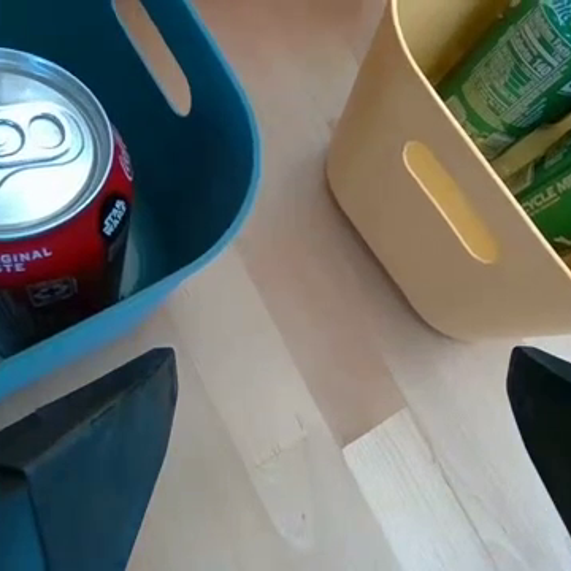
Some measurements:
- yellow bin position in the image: [465, 224]
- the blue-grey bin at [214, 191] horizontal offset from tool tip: Left by 4 cm
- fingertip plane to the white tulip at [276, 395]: White tulip not found
